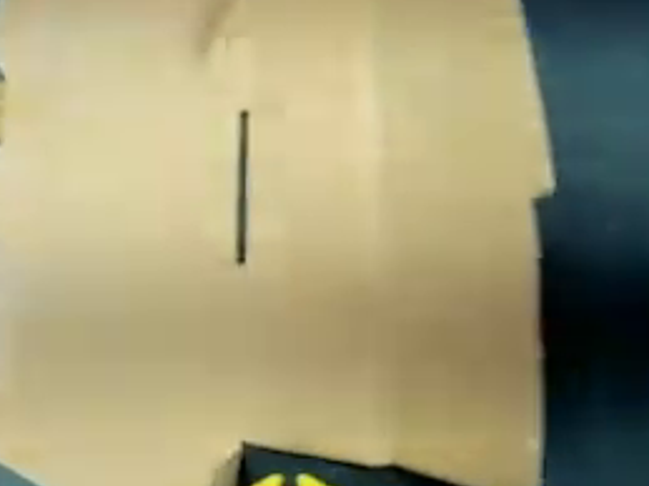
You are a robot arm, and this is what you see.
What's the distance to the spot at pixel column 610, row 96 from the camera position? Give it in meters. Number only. 0.091
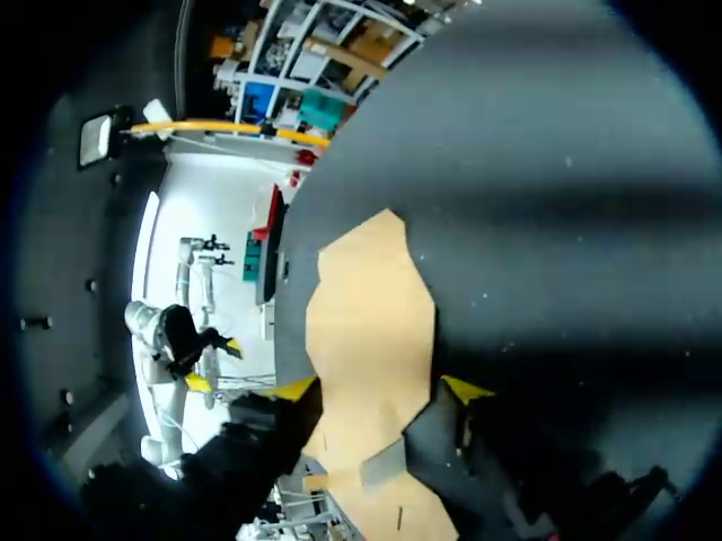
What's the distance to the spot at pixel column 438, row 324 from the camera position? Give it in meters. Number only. 0.144
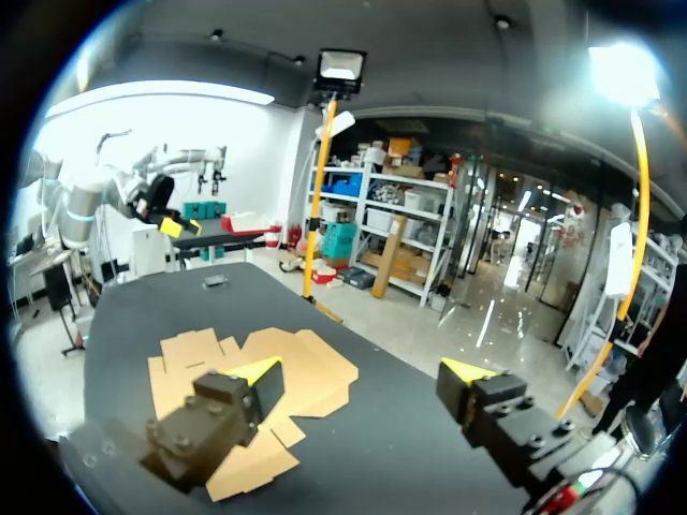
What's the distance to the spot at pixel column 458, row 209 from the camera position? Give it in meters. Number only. 2.345
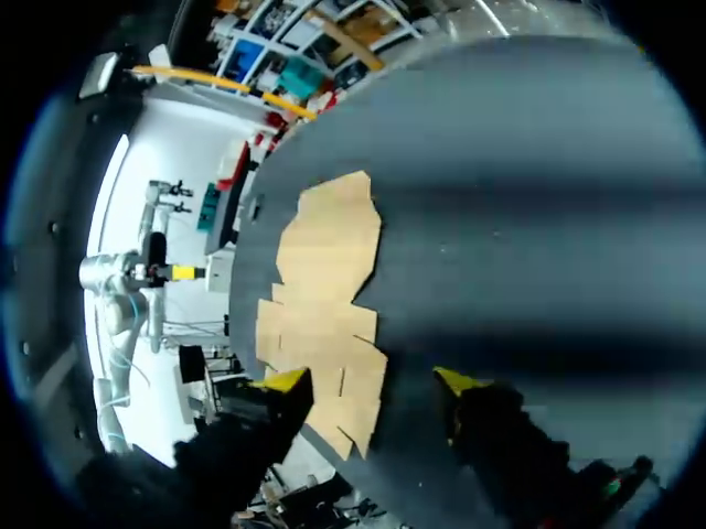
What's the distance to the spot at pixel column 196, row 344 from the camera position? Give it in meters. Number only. 1.528
